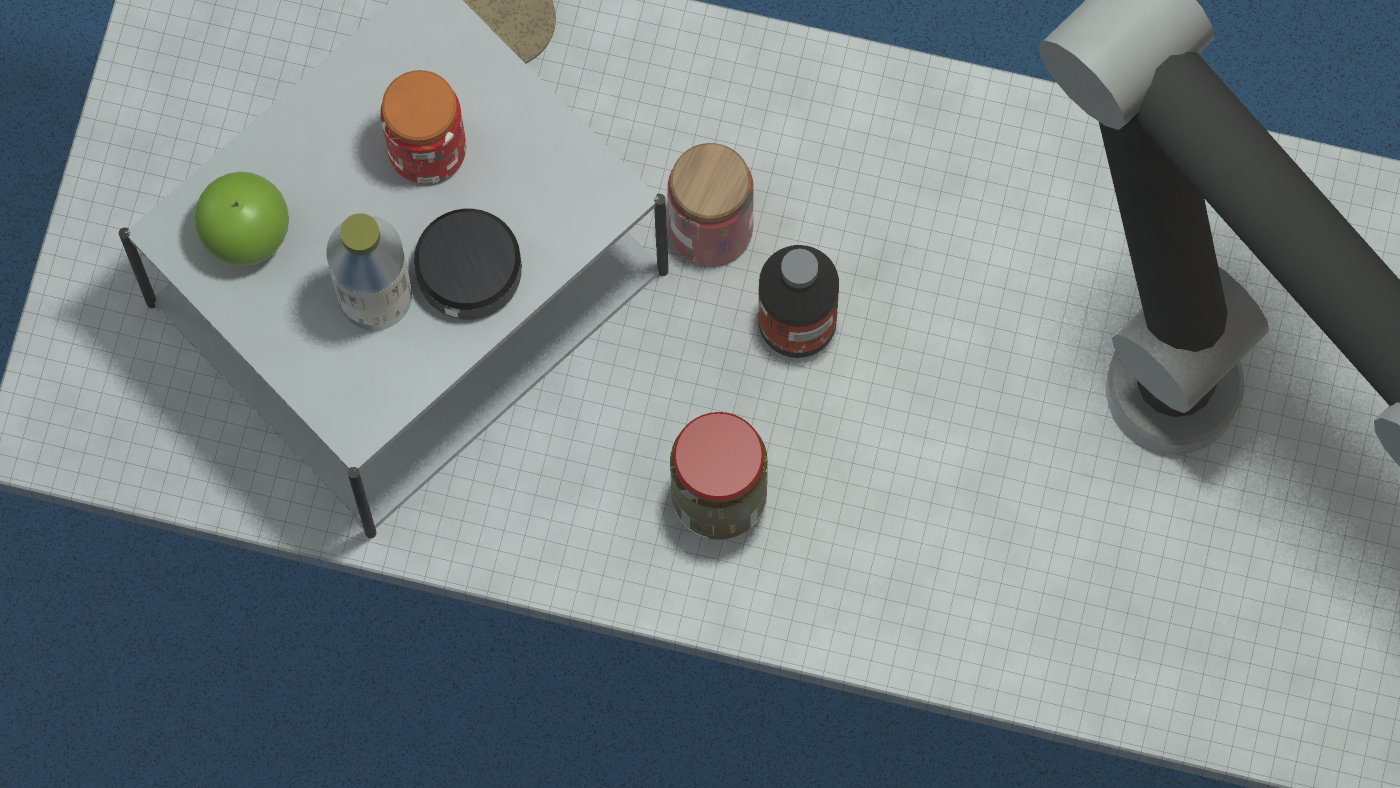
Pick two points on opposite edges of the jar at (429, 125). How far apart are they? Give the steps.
True size ≈ 6.3 cm
Endpoints: (384, 135), (462, 119)
Apparent size = √((462 − 384)² + (135 − 119)²) = 80 px
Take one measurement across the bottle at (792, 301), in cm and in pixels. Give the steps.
True size ≈ 6.5 cm
Endpoints: (758, 301), (837, 301)
Apparent size = 837 − 758 = 79 px
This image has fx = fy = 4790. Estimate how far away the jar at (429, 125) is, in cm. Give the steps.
Distance = focal length × true size ÷ apparent size = 4790 × 6.3 ÷ 80 = 377.2 cm
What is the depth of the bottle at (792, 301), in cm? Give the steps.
Distance = focal length × true size ÷ apparent size = 4790 × 6.5 ÷ 79 = 394.1 cm
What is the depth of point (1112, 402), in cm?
399.1
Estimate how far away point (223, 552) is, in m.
4.818
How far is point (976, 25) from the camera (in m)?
4.971
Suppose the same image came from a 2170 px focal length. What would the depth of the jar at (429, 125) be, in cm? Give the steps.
Distance = focal length × true size ÷ apparent size = 2170 × 6.3 ÷ 80 = 170.9 cm
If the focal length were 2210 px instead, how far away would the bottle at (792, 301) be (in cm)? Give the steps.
Distance = focal length × true size ÷ apparent size = 2210 × 6.5 ÷ 79 = 181.8 cm
